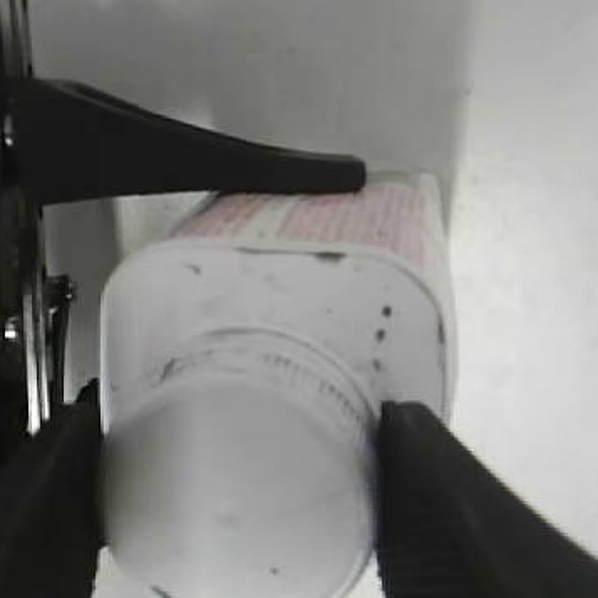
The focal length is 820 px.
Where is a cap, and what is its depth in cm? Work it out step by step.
Position in the image: (237, 488)
Edges: (103, 503), (372, 503)
Size in the image = 372 - 103 = 269 px
Physical size ~ 3.5 cm
Distance from the camera = focal length * physical size / size in the image = 820 * 3.5 / 269 = 10.7 cm
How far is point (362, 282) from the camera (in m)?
0.119
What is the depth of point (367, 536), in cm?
10.5
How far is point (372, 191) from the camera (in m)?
0.167
